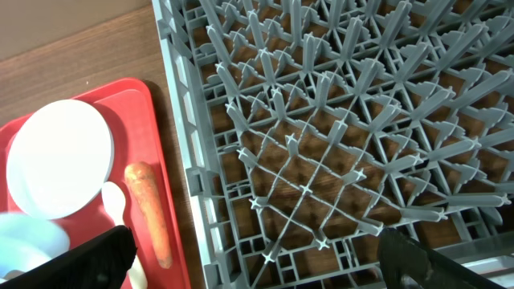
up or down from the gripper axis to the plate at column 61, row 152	down
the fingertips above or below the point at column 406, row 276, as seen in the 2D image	above
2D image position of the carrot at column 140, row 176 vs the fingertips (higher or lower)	higher
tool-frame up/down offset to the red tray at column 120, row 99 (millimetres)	down by 37
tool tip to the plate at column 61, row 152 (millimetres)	442
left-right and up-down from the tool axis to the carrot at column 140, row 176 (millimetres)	left by 153; down by 111
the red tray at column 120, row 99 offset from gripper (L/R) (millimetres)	left by 217
